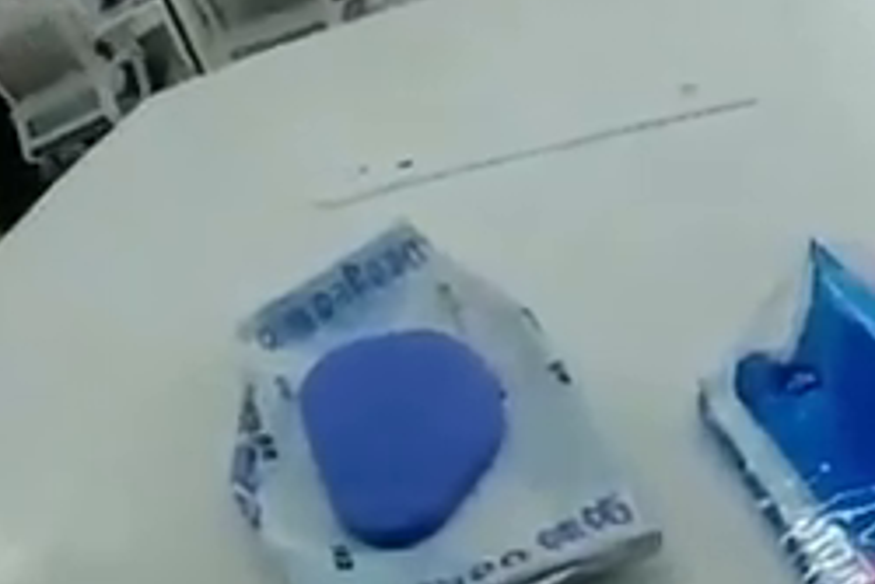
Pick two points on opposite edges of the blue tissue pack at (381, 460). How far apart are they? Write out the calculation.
Real span ≈ 12.6 cm
Edge pixels: (253, 527), (564, 367)
Span in pixels = sqrt((564 - 253)^2 + (527 - 367)^2) = 350 px
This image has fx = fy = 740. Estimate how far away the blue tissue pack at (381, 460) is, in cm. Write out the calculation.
Depth = focal length * real span / span in pixels = 740 * 12.6 / 350 = 26.6 cm
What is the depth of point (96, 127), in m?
2.717
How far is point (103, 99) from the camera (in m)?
2.682
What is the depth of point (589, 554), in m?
0.194
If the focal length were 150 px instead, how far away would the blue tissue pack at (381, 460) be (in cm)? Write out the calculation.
Depth = focal length * real span / span in pixels = 150 * 12.6 / 350 = 5.4 cm
